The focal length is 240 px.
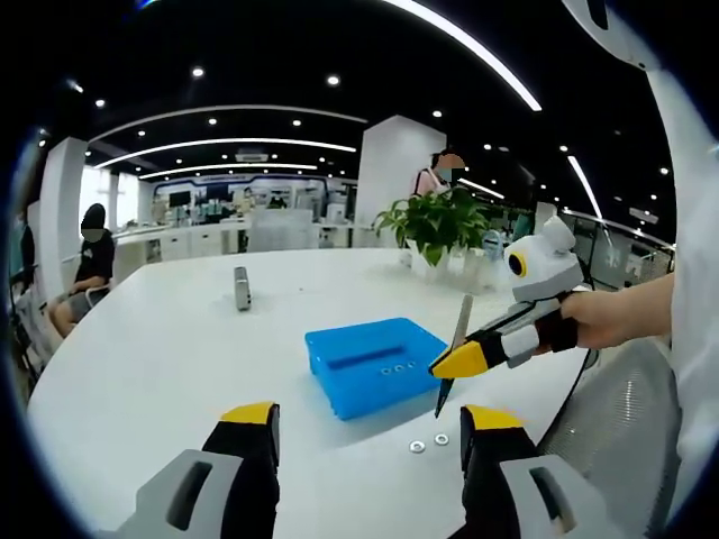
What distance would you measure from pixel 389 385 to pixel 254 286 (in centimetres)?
49.2

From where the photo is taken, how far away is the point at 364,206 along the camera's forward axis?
11.175 feet

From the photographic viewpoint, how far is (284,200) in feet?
15.04

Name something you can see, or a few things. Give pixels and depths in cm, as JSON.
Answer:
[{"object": "potted plant", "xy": [437, 225], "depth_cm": 65.9}, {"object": "container", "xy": [366, 358], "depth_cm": 34.2}]

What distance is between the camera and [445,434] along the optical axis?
0.22m

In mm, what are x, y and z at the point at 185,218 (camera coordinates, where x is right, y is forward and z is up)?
(-3966, 3704, 1566)

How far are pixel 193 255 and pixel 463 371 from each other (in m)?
2.64

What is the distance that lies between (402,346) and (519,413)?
0.21 m

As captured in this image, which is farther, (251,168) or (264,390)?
(251,168)

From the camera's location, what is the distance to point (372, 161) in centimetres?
315.1

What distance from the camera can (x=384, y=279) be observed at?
2.481 ft

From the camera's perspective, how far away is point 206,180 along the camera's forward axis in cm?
382.7

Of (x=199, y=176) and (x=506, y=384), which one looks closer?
(x=506, y=384)

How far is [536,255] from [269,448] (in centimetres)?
23.9

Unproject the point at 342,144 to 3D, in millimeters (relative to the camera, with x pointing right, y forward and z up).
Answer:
(-633, 4194, 3054)

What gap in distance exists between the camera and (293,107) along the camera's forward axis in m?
2.61

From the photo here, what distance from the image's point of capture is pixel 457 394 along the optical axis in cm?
28.1

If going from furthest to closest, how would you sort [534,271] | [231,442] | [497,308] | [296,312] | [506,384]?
[497,308] > [296,312] > [506,384] > [534,271] > [231,442]
